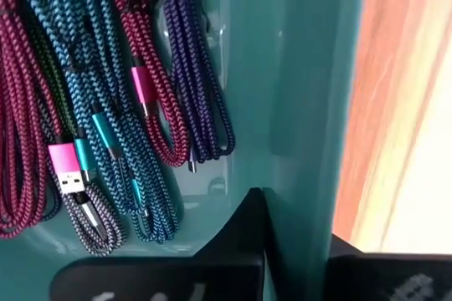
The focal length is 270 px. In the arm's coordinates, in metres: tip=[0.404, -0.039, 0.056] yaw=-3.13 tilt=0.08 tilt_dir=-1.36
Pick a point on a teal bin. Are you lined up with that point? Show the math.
Teal bin: at (281, 41)
Where the gripper would land: (261, 168)
Error right in the image ≈ 0.008 m
Error up in the image ≈ 0.063 m
Image right, in the arm's axes = (cos(yaw), sin(yaw)) = (cos(-3.13), sin(-3.13)) = (-1.000, -0.012)
Image up, in the arm's axes = (-sin(yaw), cos(yaw)) = (0.012, -1.000)
Move = error right × image right + error up × image up = 0.008 × (-1.000, -0.012) + 0.063 × (0.012, -1.000) = (-0.007, -0.063) m
Goal = tip + move = (0.404, -0.039) + (-0.007, -0.063) = (0.397, -0.102) m
Length of the move = √((-0.007)² + (-0.063)²) = 0.063 m
Lined up (within 0.02 m)? 0.063 ≥ 0.02, so no
